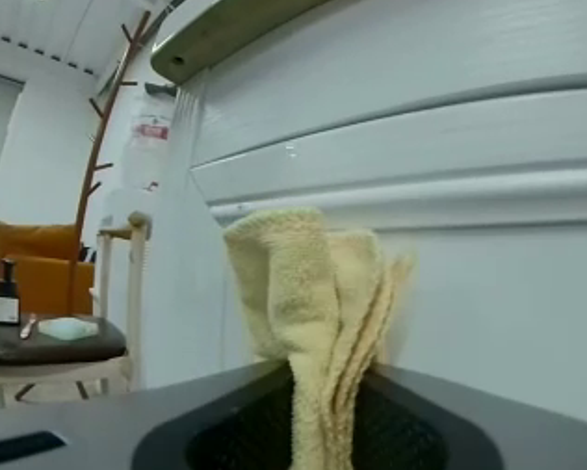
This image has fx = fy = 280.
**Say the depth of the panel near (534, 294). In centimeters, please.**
7.3

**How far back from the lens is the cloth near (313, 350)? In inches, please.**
3.6

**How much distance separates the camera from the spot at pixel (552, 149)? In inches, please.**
2.7

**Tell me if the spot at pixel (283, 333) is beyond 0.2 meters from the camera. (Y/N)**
N

